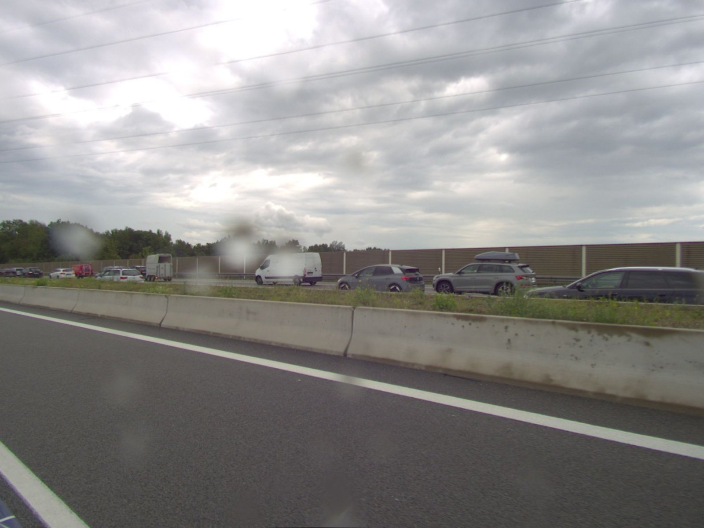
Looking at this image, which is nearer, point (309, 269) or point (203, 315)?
point (203, 315)

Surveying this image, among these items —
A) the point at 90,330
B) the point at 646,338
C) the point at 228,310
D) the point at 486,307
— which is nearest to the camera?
the point at 646,338

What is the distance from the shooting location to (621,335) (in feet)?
16.8

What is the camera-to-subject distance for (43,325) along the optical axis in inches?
454

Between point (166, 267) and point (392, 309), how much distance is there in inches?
1661

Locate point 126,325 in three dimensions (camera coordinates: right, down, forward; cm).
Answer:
(-610, 163, 1144)

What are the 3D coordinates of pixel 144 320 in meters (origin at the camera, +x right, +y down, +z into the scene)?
(-5.54, 1.46, 11.35)

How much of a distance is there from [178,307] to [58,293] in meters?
8.40

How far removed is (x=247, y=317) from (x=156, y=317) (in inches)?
144

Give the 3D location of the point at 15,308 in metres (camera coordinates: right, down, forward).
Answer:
(-13.92, 1.78, 17.17)

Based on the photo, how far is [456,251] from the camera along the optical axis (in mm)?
36056

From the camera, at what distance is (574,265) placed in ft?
103

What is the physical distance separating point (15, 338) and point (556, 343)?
1064 cm

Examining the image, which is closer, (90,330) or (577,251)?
(90,330)

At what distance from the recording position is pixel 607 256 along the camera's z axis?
3032cm

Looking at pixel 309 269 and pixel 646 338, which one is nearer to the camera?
pixel 646 338

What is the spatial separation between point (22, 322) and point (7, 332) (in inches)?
80.1

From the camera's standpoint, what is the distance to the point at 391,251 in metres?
39.4

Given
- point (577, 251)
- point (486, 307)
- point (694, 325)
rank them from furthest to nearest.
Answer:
1. point (577, 251)
2. point (486, 307)
3. point (694, 325)

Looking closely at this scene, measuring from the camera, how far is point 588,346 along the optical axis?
5.27 meters

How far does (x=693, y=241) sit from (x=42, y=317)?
33582mm

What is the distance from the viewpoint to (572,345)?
17.7 feet

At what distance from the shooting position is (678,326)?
5.59 m
